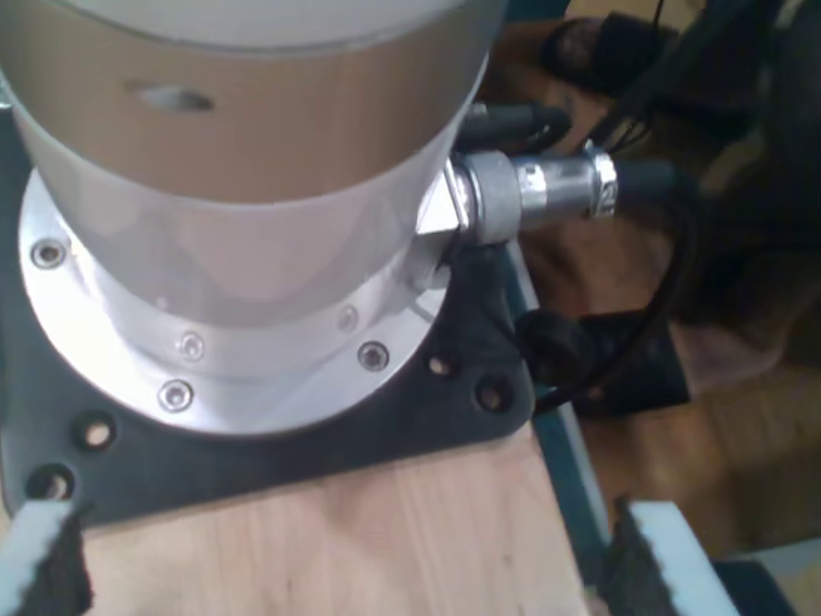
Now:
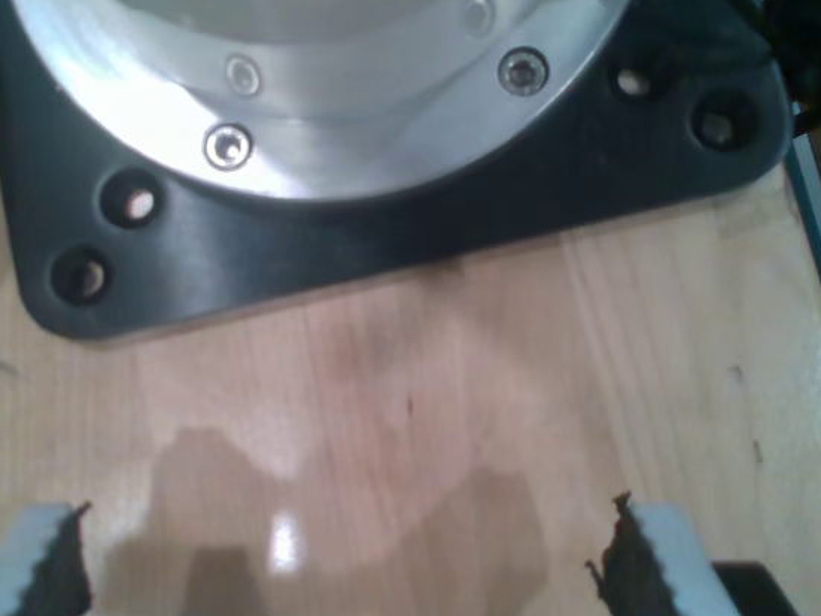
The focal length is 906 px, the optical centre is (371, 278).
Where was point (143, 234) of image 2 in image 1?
[100, 456]
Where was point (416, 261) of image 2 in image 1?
[298, 479]
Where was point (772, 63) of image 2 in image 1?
[522, 360]
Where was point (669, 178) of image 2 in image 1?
[462, 428]
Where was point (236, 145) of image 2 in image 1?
[180, 395]
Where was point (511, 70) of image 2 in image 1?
[366, 355]
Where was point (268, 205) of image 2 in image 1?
[199, 436]
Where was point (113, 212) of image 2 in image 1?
[79, 439]
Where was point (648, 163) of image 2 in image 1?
[449, 418]
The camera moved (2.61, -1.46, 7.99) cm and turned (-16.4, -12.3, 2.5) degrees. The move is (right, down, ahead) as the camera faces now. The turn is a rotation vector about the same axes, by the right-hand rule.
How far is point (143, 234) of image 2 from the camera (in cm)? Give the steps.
Same point in image 1: (100, 456)
Lens distortion: small
Corrected for the turn = (100, 456) rotated by (16.4, 12.3, -2.5) degrees = (308, 198)
Shift in x = 308 − 143 = 165 px
Pixels from centre = 308 − 371 = -63 px
Depth = (focal length × move right − pixels from centre × move ahead) / shift = (906 × 2.61 − (-63) × 7.99) / 165 = (2364.66 − (-503.37)) / 165 = 2868.03 / 165 = 17.4 cm
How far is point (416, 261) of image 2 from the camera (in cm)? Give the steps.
Same point in image 1: (298, 479)
Lens distortion: small
Corrected for the turn = (298, 479) rotated by (16.4, 12.3, -2.5) degrees = (497, 215)
Shift in x = 497 − 416 = 81 px
Pixels from centre = 497 − 371 = 126 px
Depth = (focal length × move right − pixels from centre × move ahead) / shift = (906 × 2.61 − 126 × 7.99) / 81 = (2364.66 − 1006.74) / 81 = 1357.92 / 81 = 16.8 cm
